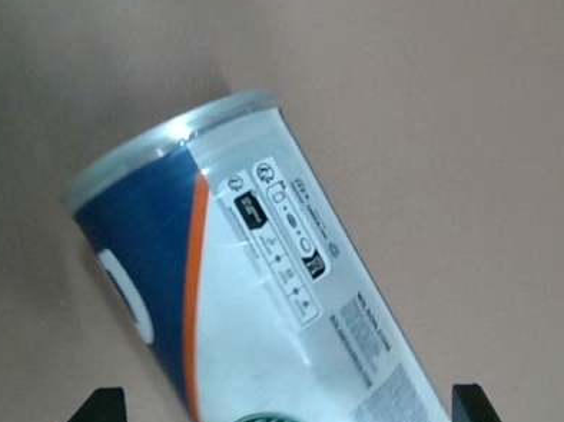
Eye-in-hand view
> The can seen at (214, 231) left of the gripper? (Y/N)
Y
